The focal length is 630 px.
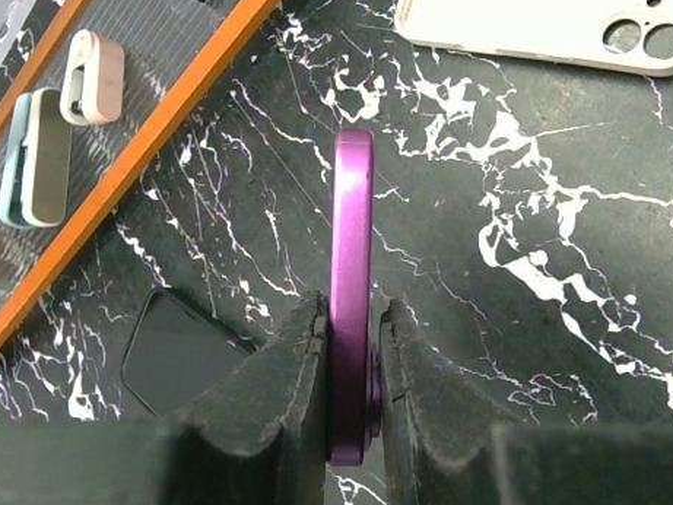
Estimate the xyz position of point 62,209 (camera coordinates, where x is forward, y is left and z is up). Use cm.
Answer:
(48.2, 20.6, 3.3)

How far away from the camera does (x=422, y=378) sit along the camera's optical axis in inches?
3.66

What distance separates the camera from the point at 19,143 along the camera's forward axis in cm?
48.2

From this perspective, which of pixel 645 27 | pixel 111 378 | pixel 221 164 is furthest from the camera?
pixel 111 378

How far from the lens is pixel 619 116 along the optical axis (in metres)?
0.266

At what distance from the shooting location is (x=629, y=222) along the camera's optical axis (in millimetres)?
260

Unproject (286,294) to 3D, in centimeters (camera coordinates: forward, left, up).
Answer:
(37.0, 2.8, -2.4)

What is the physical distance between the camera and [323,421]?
0.111 m

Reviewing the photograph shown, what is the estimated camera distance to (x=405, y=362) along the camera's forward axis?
0.327 ft

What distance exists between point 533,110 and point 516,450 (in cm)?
28.1

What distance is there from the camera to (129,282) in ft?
1.507

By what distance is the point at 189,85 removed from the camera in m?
0.405

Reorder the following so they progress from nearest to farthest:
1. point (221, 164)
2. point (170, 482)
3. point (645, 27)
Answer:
point (170, 482) → point (645, 27) → point (221, 164)

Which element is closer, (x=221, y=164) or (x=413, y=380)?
(x=413, y=380)

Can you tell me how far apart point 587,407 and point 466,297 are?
7.3cm

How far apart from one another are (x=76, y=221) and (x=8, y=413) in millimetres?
195

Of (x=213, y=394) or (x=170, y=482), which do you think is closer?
(x=170, y=482)

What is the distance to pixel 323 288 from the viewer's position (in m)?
0.354

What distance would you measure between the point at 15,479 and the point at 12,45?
680 millimetres

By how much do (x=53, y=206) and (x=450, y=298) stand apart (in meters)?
0.320

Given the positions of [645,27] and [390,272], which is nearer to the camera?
[645,27]

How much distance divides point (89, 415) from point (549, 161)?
371 mm

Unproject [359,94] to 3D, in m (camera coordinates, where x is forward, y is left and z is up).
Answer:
(0.352, -0.013, 0.089)
